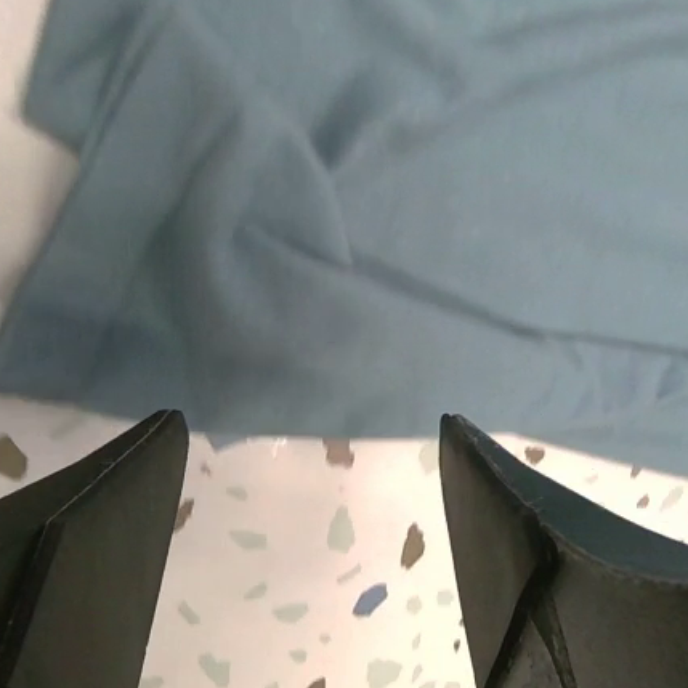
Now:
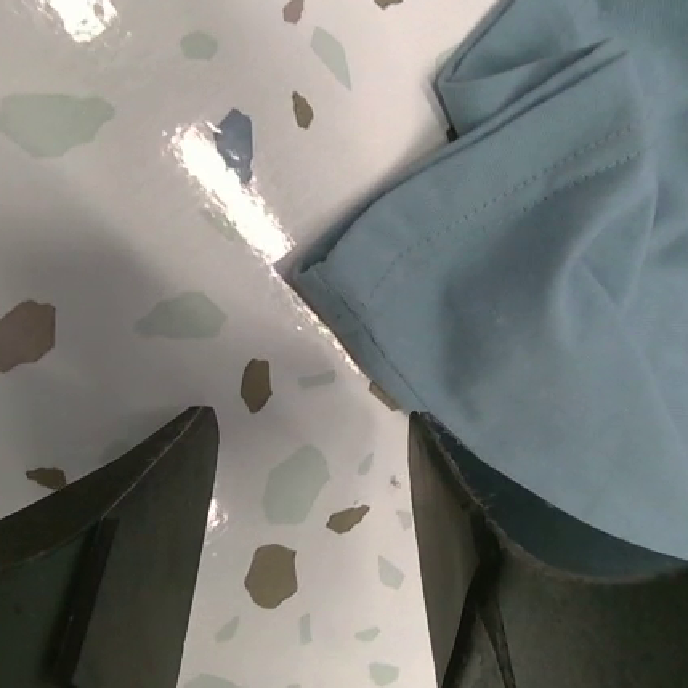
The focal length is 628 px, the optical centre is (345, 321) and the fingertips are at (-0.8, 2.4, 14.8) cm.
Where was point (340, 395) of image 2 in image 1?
[91, 429]
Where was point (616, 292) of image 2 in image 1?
[313, 236]
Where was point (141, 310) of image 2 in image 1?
out of view
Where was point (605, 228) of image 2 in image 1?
[255, 188]
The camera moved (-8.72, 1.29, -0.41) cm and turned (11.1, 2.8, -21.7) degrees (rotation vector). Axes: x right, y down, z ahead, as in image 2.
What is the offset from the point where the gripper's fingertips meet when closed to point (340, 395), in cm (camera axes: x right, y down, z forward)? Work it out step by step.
Match in image 1: (91, 429)
Lens distortion: small
Corrected for the turn = (91, 429) rotated by (-11.1, -2.8, 21.7) degrees = (-3, 444)
Shift in x = -3 - 340 = -343 px
Pixels from centre = -3 - 345 = -348 px
Depth = (focal length · move right - pixels from centre · move ahead) / shift = (628 · (-8.72) - (-348) · (-0.41)) / (-343) = (-5476.16 - 142.68) / (-343) = -5618.84 / (-343) = 16.4 cm
Right of the camera = (x - centre x) · depth / focal length = (340 - 345) · 16.4 / 628 = -0.1 cm
Down from the camera = (y - centre y) · depth / focal length = (395 - 321) · 16.4 / 628 = 1.9 cm
Offset = (right, down, depth) - fingertips = (-0.1, 1.9, 16.4) - (-0.8, 2.4, 14.8) = (0.7, -0.5, 1.6) cm
Would the fingertips close on that exact spot? maybe
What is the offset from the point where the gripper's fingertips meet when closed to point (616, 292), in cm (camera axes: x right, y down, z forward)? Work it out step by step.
Match in image 1: (313, 236)
Lens distortion: small
Corrected for the turn = (313, 236) rotated by (-11.1, -2.8, 21.7) degrees = (294, 344)
Shift in x = 294 - 616 = -322 px
Pixels from centre = 294 - 345 = -51 px
Depth = (focal length · move right - pixels from centre · move ahead) / shift = (628 · (-8.72) - (-51) · (-0.41)) / (-322) = (-5476.16 - 20.91) / (-322) = -5497.07 / (-322) = 17.1 cm
Right of the camera = (x - centre x) · depth / focal length = (616 - 345) · 17.1 / 628 = 7.4 cm
Down from the camera = (y - centre y) · depth / focal length = (292 - 321) · 17.1 / 628 = -0.8 cm
Offset = (right, down, depth) - fingertips = (7.4, -0.8, 17.1) - (-0.8, 2.4, 14.8) = (8.2, -3.2, 2.3) cm
Would the fingertips close on that exact spot? no
